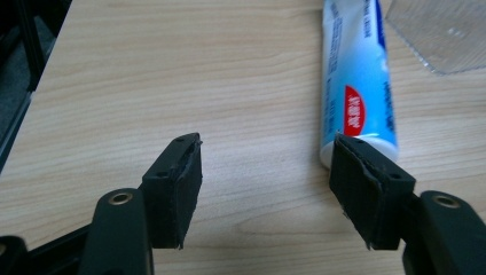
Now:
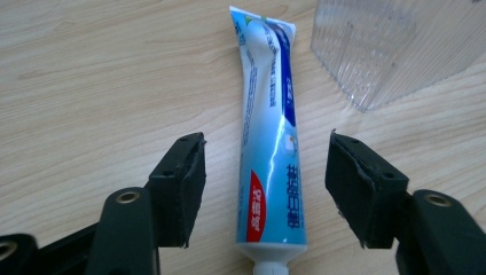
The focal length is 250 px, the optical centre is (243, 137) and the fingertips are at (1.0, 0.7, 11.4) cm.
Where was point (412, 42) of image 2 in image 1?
out of view
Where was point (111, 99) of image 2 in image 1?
[193, 31]
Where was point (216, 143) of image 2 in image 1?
[292, 79]
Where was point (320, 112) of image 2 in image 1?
[394, 70]
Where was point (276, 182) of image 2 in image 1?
[374, 92]
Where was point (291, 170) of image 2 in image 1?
[388, 86]
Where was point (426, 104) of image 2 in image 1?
out of view
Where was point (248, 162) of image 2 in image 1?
[338, 81]
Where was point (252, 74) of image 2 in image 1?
[336, 24]
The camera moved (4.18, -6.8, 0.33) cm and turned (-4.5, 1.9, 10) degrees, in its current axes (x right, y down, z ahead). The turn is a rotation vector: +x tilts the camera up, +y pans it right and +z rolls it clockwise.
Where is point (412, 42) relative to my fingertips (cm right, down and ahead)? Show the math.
Same point in image 1: out of view, so can't triangulate
Estimated depth ≈ 12.5 cm
Right of the camera ≈ 8.6 cm
Down from the camera ≈ -4.8 cm
Offset = (right, down, depth) − fingertips = (8.6, -4.8, 12.5) − (1.0, 0.7, 11.4) = (7.6, -5.5, 1.1) cm
Between the fingers? no
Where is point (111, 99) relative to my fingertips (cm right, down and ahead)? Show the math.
Same point in image 1: (193, 31)
Lens distortion: small
Corrected for the turn = (193, 31) rotated by (4.5, -1.9, -10) degrees = (162, 18)
Disparity in y = 18 − 99 = -81 px
Pixels from centre = 18 − 137 = -119 px
Depth = (focal length × move down − pixels from centre × move ahead) ÷ disparity = (250 × (-6.8) − (-119) × 0.33) ÷ (-81) = (-1700 − (-39.27)) ÷ (-81) = -1660.73 ÷ (-81) = 20.5 cm
Right of the camera = (x − centre x) × depth ÷ focal length = (111 − 243) × 20.5 ÷ 250 = -10.8 cm
Down from the camera = (y − centre y) × depth ÷ focal length = (99 − 137) × 20.5 ÷ 250 = -3.1 cm
Offset = (right, down, depth) − fingertips = (-10.8, -3.1, 20.5) − (1.0, 0.7, 11.4) = (-11.8, -3.8, 9.1) cm
Between the fingers? no
